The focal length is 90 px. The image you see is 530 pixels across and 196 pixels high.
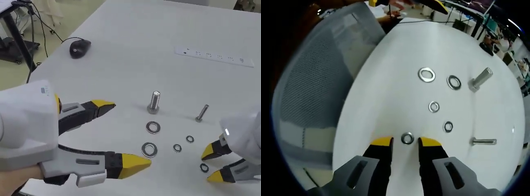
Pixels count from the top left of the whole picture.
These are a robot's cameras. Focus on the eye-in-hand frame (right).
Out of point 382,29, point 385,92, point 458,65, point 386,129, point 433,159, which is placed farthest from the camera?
point 382,29

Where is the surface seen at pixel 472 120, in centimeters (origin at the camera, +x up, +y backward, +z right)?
(-4.1, -12.6, 13.6)

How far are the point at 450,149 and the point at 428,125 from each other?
0.06 metres

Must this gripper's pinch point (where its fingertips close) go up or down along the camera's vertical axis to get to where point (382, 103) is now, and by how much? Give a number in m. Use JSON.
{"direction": "up", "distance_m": 0.055}

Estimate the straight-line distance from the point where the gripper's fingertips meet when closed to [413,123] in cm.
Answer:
3.0

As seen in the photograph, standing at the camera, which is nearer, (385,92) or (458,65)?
(385,92)

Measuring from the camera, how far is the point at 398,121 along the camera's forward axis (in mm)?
132

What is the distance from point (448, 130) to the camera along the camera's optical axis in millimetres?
123

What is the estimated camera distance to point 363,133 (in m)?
0.12

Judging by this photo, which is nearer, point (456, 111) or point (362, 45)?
point (456, 111)

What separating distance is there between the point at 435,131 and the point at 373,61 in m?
0.19

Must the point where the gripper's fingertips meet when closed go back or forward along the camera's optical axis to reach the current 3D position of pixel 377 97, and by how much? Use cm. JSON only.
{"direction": "forward", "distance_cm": 2.1}

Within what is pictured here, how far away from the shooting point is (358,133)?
12.5 cm

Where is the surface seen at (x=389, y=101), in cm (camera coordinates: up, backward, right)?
(-0.3, -14.4, -2.2)

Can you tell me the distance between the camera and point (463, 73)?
16.4cm

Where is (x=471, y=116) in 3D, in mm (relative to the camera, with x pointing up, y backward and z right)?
(-33, -129, 136)

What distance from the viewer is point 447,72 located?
164mm

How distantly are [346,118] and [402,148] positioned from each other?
110 millimetres

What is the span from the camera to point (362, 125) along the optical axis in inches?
5.13

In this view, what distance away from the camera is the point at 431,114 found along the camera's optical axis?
0.441 feet

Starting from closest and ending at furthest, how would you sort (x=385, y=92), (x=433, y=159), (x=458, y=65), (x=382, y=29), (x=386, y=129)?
1. (x=433, y=159)
2. (x=386, y=129)
3. (x=385, y=92)
4. (x=458, y=65)
5. (x=382, y=29)

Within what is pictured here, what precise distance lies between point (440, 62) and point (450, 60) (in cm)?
3.3

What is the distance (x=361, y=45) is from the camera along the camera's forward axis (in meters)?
0.18

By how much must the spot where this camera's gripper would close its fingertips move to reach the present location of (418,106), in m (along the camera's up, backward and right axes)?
(0.051, -0.014, 0.023)

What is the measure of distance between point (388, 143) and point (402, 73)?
0.12 metres

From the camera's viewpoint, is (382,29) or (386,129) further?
(382,29)

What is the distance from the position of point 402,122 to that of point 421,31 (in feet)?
0.99
